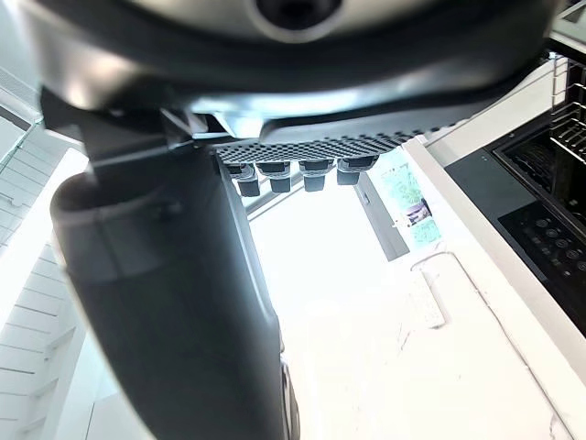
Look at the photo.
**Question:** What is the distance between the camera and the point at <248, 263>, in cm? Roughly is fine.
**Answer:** around 7cm

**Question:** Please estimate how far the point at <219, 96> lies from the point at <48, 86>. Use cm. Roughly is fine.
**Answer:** around 3cm

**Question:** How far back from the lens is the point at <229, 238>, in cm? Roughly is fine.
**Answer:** around 6cm

